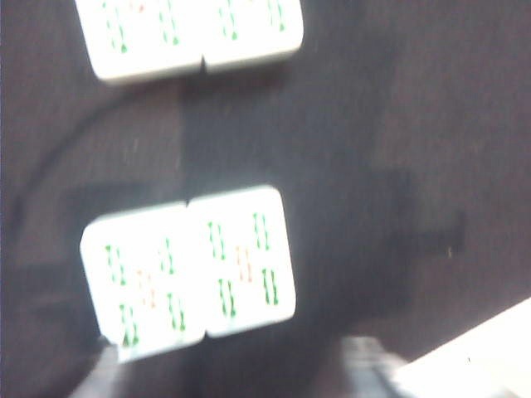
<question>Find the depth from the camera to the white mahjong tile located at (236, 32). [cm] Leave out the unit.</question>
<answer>12.3</answer>
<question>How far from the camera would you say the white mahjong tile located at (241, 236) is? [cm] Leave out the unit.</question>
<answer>13.2</answer>
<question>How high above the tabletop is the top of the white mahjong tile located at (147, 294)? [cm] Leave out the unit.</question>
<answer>2.2</answer>
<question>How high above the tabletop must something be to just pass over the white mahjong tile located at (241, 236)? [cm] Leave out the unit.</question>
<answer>2.3</answer>
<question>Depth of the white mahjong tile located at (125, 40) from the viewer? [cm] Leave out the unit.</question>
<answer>11.8</answer>
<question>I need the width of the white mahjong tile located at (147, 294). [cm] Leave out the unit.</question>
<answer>3.7</answer>
